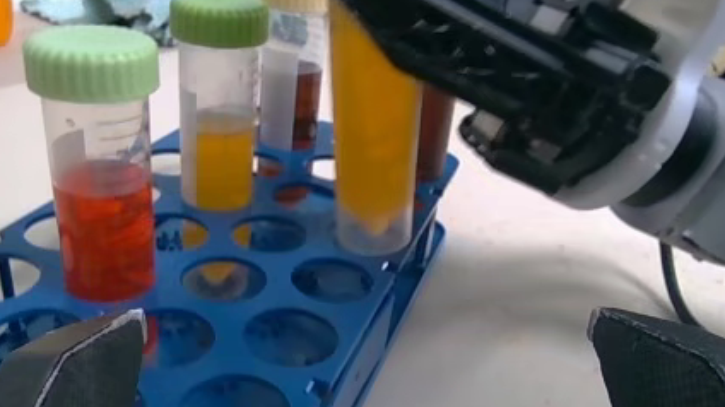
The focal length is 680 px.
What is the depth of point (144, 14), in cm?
60.5
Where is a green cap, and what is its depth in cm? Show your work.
Position in the image: (79, 65)
Edge pixels: (24, 64), (158, 64)
Size in the image = 158 - 24 = 134 px
True size ≈ 3.3 cm
Depth = focal length × true size / size in the image = 680 × 3.3 / 134 = 16.7 cm
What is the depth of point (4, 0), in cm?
56.1
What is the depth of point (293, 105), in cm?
30.3
